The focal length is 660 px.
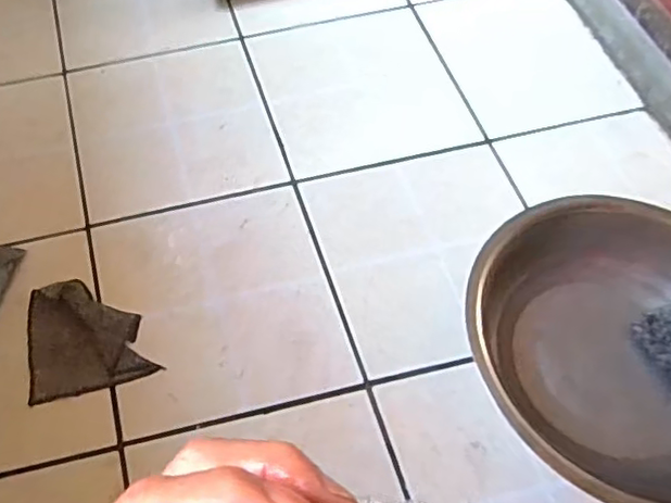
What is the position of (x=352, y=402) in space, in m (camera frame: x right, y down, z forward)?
(0.013, 0.179, 0.826)

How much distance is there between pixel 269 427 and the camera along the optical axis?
79.9 centimetres

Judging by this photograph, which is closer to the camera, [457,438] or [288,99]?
[457,438]

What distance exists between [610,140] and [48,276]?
0.84 m

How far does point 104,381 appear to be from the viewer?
782mm

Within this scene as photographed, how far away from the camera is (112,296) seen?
82.9 cm

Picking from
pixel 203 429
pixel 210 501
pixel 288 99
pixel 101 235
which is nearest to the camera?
pixel 210 501

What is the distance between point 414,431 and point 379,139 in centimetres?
41.7

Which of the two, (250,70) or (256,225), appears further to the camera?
(250,70)

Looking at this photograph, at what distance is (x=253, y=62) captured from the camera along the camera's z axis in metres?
1.04

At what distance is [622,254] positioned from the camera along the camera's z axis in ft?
2.93

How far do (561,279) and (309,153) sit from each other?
367 mm

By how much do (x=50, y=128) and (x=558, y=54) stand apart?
815mm

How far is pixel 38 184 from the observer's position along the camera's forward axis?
0.88 m

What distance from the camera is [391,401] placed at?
83.1 centimetres

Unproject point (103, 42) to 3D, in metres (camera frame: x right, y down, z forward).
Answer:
(-0.387, -0.349, 1.025)

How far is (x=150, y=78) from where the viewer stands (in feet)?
3.29

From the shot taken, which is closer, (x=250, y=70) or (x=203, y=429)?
(x=203, y=429)

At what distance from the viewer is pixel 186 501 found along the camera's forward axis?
18.0 centimetres

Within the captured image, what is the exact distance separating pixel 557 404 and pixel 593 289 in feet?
0.48

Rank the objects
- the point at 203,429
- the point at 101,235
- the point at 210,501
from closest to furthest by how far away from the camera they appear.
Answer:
the point at 210,501 → the point at 203,429 → the point at 101,235

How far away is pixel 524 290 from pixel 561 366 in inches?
4.07

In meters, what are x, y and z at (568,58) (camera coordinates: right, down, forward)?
(0.359, -0.313, 1.126)
